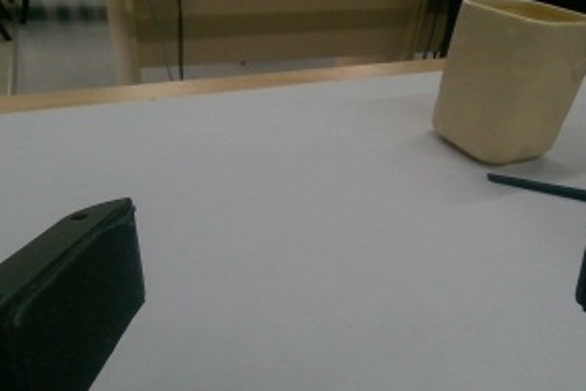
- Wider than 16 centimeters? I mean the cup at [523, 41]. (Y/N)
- N
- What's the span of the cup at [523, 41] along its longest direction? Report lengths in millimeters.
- 141 millimeters
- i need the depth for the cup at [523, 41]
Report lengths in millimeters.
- 300 millimeters
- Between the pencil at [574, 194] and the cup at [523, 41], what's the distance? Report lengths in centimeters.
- 11.8 centimeters
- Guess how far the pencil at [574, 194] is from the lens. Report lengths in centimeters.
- 32.6 centimeters
